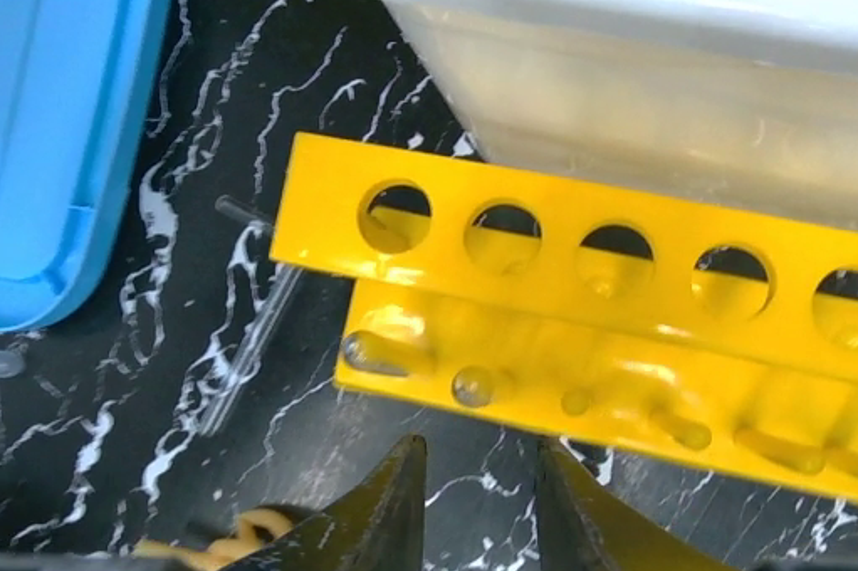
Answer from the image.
please estimate depth for the white tub near x=843, y=94
Answer in cm. Leave out the unit. 12.9
Work out how far left or right the white tub near x=843, y=94 is from the claw. Answer in cm. Leave out the unit. Count right as positive. 7.2
The blue lid near x=52, y=41 — left of the gripper or not? yes
Suppose you drive the end effector forward by 10cm. Would you still come up short of the blue lid near x=52, y=41? yes
